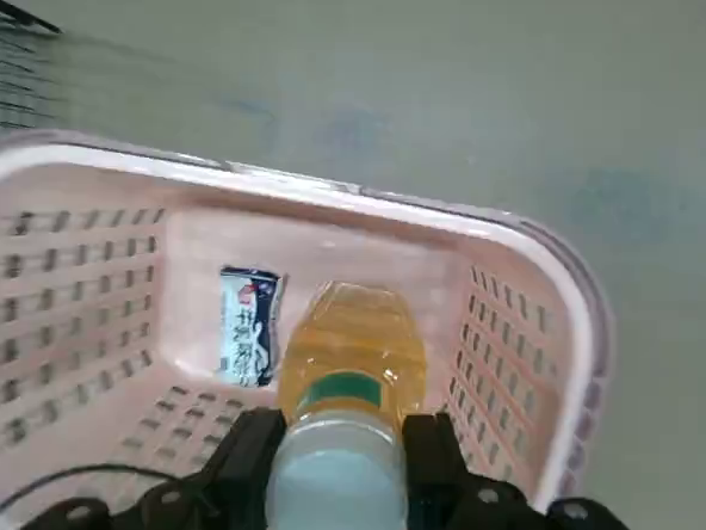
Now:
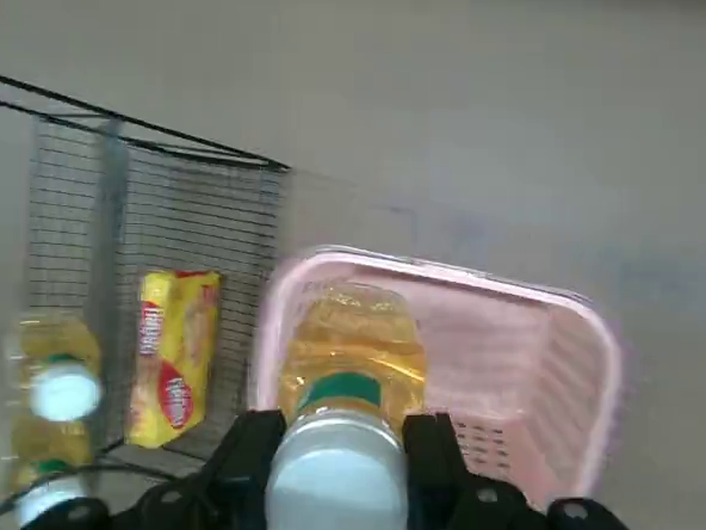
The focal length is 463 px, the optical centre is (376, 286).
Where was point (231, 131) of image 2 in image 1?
out of view
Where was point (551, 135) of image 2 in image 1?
out of view
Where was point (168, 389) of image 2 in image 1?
out of view
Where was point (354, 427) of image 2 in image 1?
moved
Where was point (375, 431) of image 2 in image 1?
moved
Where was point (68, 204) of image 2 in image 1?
out of view
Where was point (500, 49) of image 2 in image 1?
out of view
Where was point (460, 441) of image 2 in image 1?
hidden
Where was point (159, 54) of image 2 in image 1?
out of view
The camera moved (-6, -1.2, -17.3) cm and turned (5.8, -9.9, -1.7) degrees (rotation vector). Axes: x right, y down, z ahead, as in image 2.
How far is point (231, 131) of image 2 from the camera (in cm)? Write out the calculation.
Match in image 1: out of view, so can't triangulate
Depth by eye: about 56.7 cm
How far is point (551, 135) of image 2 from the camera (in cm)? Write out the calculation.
Match in image 1: out of view, so can't triangulate
Depth by eye: about 50.1 cm
